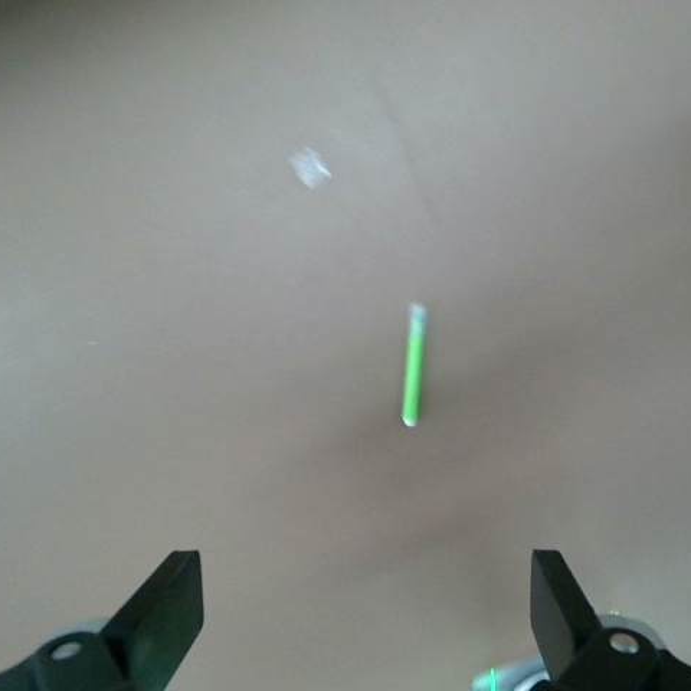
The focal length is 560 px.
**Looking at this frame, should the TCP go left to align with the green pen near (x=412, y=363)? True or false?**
False.

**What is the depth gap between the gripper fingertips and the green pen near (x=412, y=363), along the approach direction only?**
The gripper's remaining advance to be level with the green pen near (x=412, y=363) is 43.8 centimetres.

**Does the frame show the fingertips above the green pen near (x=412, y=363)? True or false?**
False.

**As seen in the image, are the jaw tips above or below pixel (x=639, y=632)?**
In the image, the jaw tips are above pixel (x=639, y=632).

